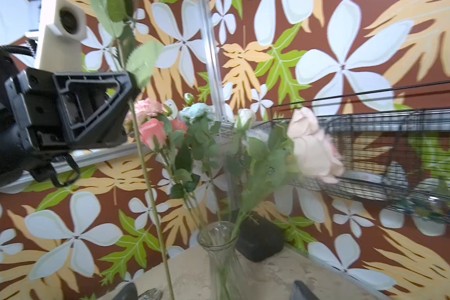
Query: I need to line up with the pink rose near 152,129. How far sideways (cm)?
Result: left by 11.2cm
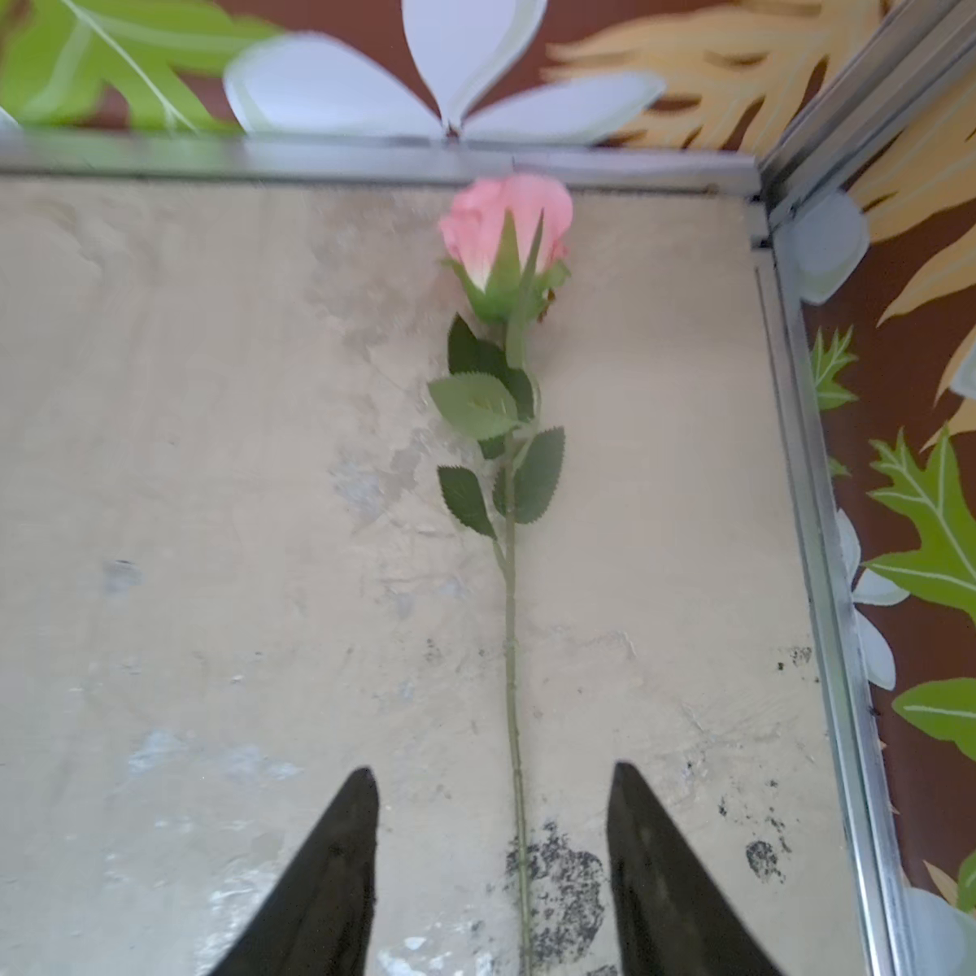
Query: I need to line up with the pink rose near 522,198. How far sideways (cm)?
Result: right by 1.2cm
